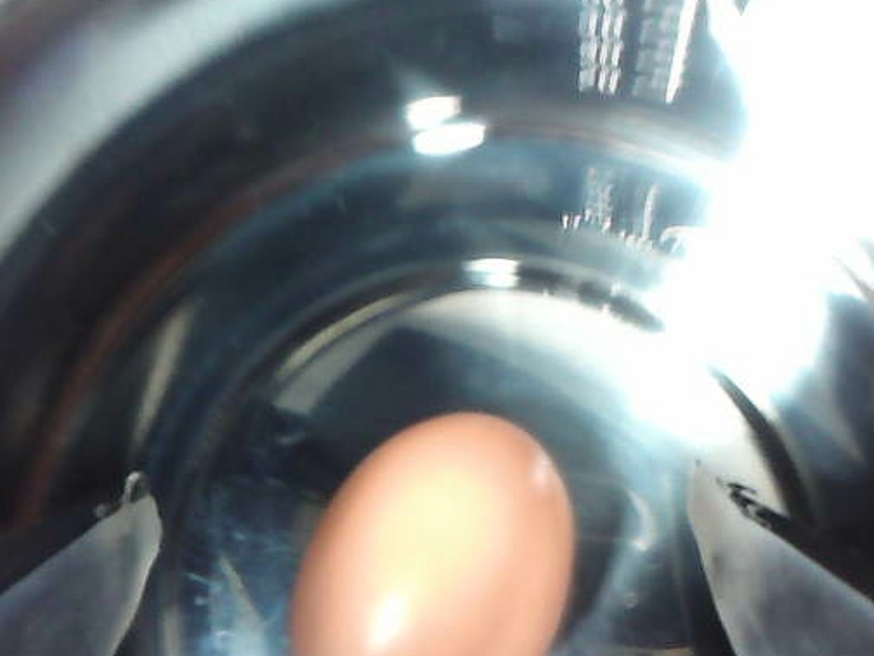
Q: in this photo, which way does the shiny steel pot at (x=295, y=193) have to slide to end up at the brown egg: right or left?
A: Right.
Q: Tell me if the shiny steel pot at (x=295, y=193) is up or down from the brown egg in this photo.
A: Up.
